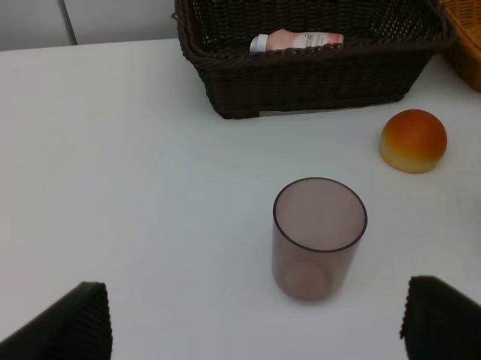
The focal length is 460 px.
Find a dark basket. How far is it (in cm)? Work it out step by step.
Position in the image: (316, 74)
Opposite edges: (186, 59), (430, 59)
Size in the image = 430 - 186 = 244 px
True size ≈ 25.4 cm
Depth = focal length × true size / size in the image = 460 × 25.4 / 244 = 47.9 cm
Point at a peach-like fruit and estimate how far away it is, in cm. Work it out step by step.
Position in the image: (414, 140)
Opposite edges: (403, 171), (423, 111)
Size in the image = √((423 - 403)² + (171 - 111)²) = 63 px
True size ≈ 6.4 cm
Depth = focal length × true size / size in the image = 460 × 6.4 / 63 = 46.7 cm
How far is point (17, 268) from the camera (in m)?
0.41
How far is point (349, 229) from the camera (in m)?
0.36
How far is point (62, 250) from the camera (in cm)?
42.4
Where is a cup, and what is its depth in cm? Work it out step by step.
Position in the image: (319, 237)
Opposite edges: (318, 301), (320, 178)
Size in the image = √((320 - 318)² + (301 - 178)²) = 123 px
True size ≈ 10.3 cm
Depth = focal length × true size / size in the image = 460 × 10.3 / 123 = 38.5 cm
